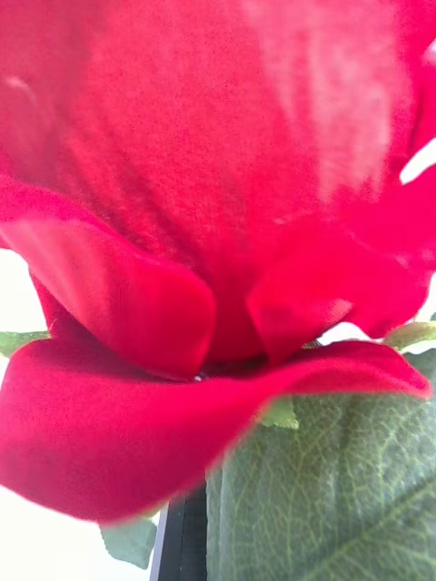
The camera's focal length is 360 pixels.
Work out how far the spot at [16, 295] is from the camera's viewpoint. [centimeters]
24.0
